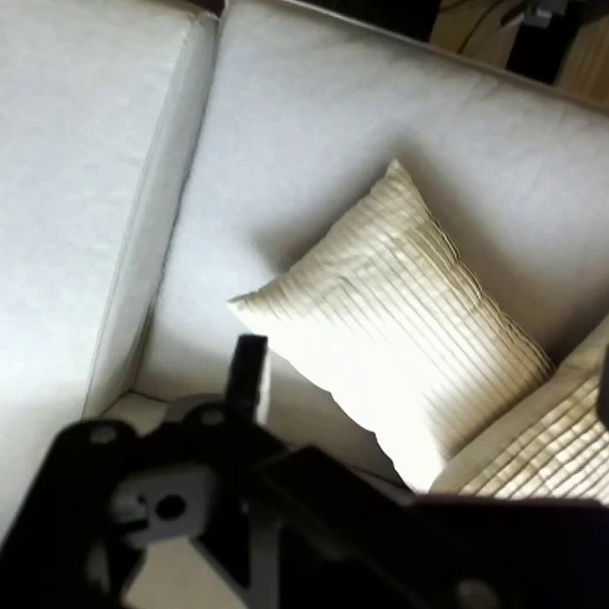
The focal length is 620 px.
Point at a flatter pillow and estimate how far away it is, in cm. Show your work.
Position in the image: (379, 315)
Endpoints: (320, 242), (481, 430)
Size in pixels = √((481 - 320)² + (430 - 242)²) = 248 px
Actual size ≈ 31.5 cm
Depth = focal length × actual size / size in pixels = 620 × 31.5 / 248 = 78.8 cm
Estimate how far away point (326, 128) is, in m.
0.83
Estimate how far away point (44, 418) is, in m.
0.90
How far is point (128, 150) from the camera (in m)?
0.79
